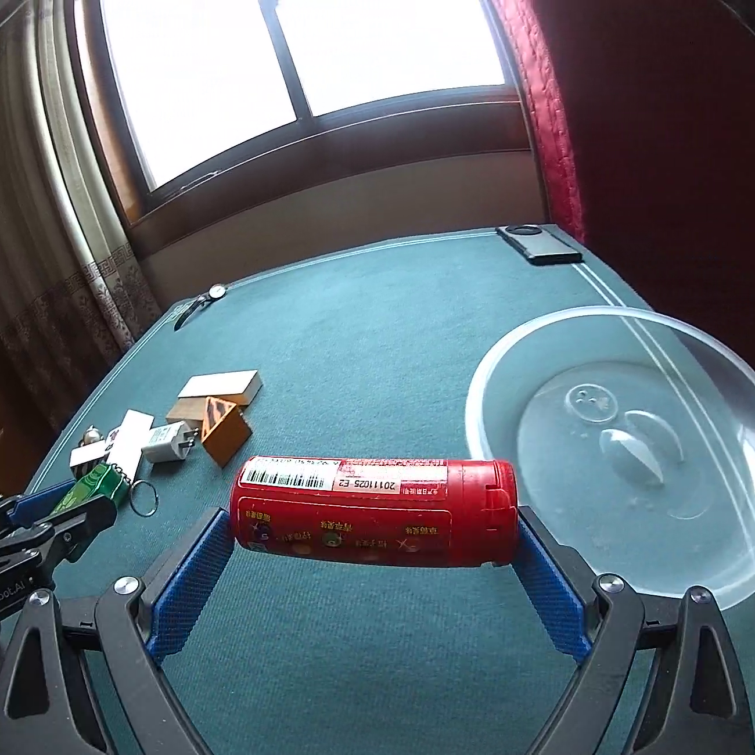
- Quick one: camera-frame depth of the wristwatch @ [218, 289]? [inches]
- Estimated at 23.1 in.
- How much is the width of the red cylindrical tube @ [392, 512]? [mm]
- Somewhere near 32 mm.
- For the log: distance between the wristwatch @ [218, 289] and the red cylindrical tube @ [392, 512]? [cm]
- My estimate is 61.6 cm.
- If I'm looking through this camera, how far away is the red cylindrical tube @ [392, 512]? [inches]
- Looks like 3.9 in.
